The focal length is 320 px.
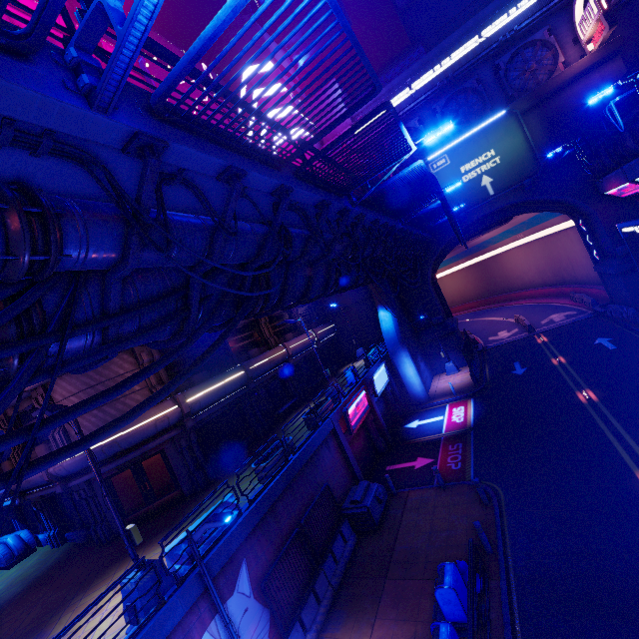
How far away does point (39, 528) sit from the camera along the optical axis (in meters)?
18.5

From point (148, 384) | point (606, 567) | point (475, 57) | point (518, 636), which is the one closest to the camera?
point (518, 636)

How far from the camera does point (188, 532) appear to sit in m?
8.36

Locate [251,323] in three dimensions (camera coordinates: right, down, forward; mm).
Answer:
(-5208, 342, 24328)

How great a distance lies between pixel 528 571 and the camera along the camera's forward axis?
9.75 metres

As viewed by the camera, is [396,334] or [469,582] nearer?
[469,582]

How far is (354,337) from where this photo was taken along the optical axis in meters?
31.7

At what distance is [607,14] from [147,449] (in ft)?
122

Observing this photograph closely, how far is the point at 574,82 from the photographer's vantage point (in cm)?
2336

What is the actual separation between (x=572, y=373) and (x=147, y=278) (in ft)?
79.7

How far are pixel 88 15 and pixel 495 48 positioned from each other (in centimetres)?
3556

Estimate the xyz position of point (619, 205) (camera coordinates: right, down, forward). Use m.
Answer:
(22.13, -8.43, 23.56)

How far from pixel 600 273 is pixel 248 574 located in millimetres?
34983

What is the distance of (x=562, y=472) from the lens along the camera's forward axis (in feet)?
42.2

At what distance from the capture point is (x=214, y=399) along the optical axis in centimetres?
1767

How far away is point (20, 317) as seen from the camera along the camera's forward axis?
3775 millimetres

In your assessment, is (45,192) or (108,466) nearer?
(45,192)

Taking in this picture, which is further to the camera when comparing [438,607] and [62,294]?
[438,607]

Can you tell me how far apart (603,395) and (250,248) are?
19750 mm

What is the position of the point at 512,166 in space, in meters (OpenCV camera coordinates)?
(15.30, -12.13, 25.30)

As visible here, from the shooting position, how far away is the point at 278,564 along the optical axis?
10492 millimetres

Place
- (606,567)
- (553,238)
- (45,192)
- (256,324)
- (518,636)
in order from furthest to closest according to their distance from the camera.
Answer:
(553,238)
(256,324)
(606,567)
(518,636)
(45,192)

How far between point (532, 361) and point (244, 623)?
24679 mm
